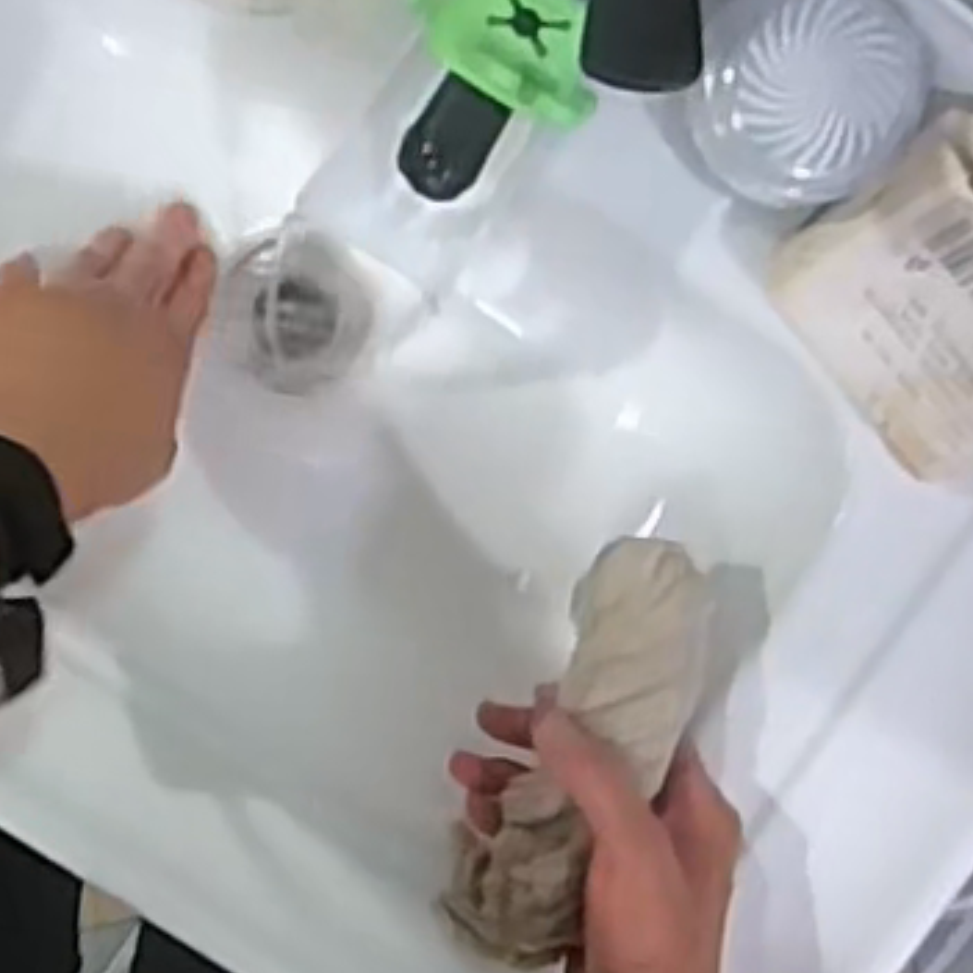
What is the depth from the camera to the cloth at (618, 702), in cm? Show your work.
Edge pixels: (686, 549), (491, 960)
Physical size across the line of sight ≈ 15.5 cm
Size in the image = sqrt((686 - 491)^2 + (960 - 549)^2) = 455 px
Focal length ≈ 1590 px
Distance = focal length * physical size / size in the image = 1590 * 15.5 / 455 = 54.2 cm
